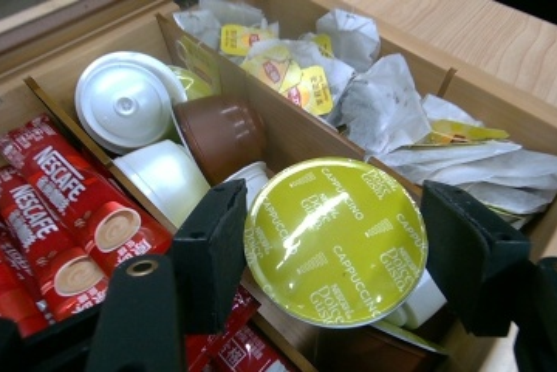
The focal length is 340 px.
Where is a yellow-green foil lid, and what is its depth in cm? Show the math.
Location: (334, 241)
Opposite edges: (245, 242), (426, 242)
Size in pixels = 426 − 245 = 181 px
Real size ≈ 4.6 cm
Depth = focal length × real size ÷ size in pixels = 340 × 4.6 ÷ 181 = 8.6 cm
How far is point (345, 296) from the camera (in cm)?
7.8
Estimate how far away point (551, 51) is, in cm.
28.5
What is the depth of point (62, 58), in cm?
15.7
